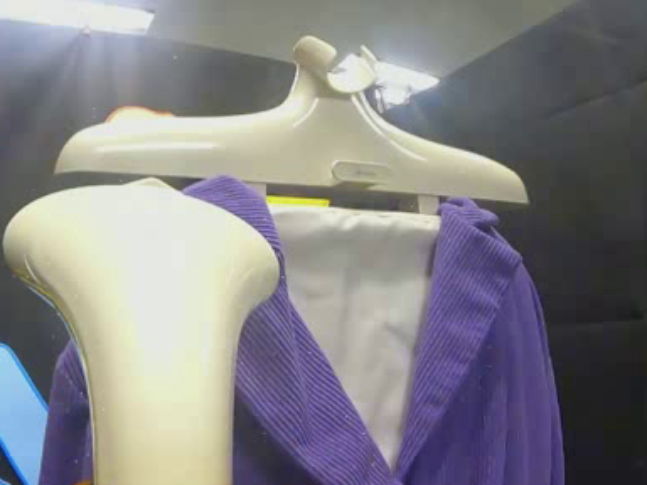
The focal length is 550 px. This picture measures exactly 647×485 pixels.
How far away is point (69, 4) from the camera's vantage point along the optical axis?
2.319 meters

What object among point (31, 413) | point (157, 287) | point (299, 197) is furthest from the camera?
point (31, 413)

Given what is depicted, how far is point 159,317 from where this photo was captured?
0.437 feet

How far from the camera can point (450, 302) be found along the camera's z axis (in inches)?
14.07

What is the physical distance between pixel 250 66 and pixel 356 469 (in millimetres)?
1113

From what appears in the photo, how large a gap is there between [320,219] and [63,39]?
2.928ft

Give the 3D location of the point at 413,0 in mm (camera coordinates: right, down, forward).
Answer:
(563, -1441, 2675)

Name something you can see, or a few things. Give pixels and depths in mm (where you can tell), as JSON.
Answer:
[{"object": "steamer", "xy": [152, 430], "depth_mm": 116}, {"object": "purple jacket", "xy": [415, 430], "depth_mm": 316}, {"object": "white shirt", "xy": [361, 295], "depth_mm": 350}, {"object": "pale hanger", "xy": [297, 143]}]

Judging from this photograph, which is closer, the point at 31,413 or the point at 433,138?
the point at 31,413

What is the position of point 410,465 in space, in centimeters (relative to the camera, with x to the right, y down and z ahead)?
(6.0, 15.0, 30.6)

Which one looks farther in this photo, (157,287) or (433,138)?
(433,138)

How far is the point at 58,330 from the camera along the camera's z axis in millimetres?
749

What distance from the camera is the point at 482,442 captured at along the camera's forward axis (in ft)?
1.108

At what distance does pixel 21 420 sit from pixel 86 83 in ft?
2.305

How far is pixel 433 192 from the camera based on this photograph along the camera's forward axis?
0.419 meters

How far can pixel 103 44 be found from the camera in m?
0.991

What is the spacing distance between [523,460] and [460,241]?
18.2 cm

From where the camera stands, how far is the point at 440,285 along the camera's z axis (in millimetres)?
364
